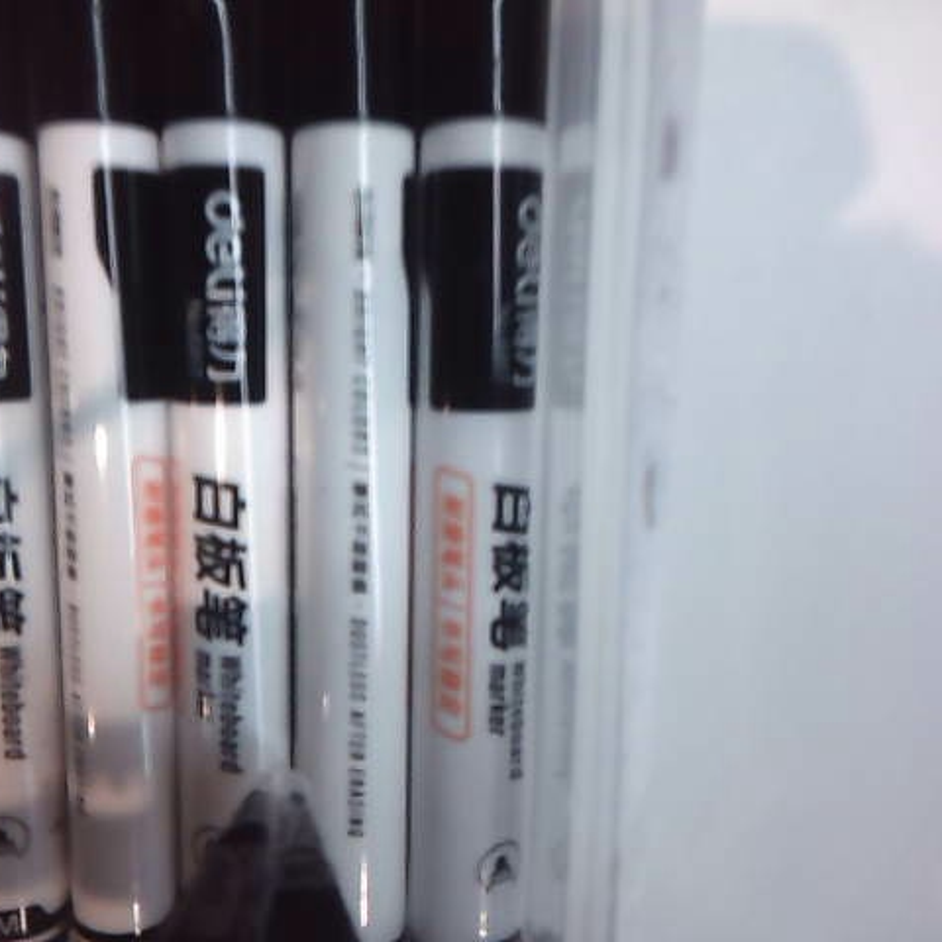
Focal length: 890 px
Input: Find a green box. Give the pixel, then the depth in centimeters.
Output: green box not found
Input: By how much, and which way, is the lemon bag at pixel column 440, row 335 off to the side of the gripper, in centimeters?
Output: lemon bag not visible
